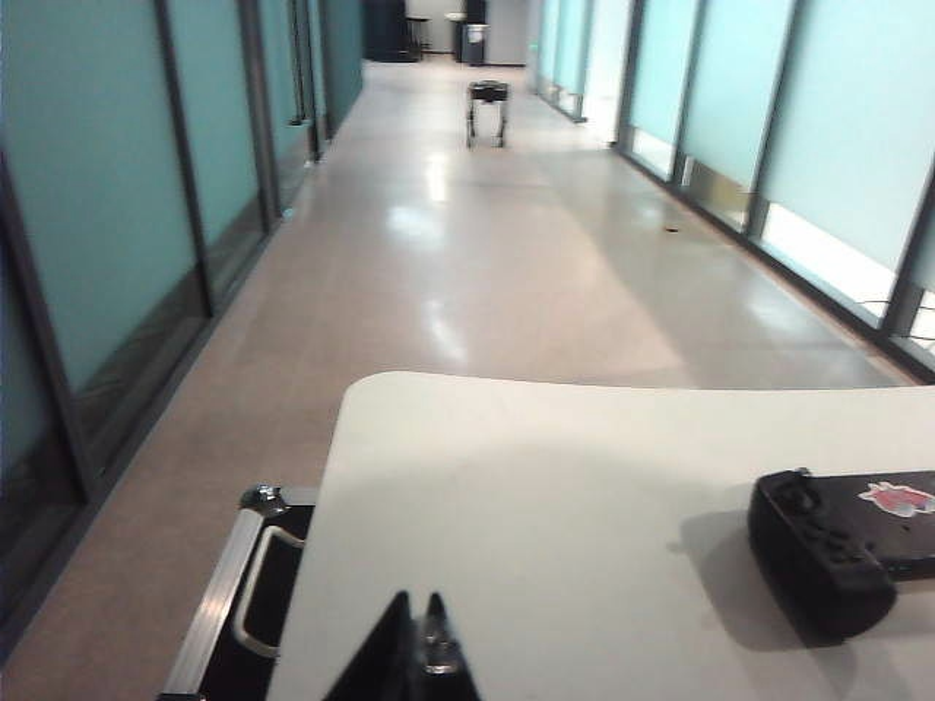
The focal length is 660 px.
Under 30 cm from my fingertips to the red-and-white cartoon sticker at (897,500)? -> No.
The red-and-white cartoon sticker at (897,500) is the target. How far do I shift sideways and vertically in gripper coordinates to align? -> Right: 28.1 cm and down: 21.8 cm.
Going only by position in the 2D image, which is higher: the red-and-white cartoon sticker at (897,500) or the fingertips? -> The red-and-white cartoon sticker at (897,500).
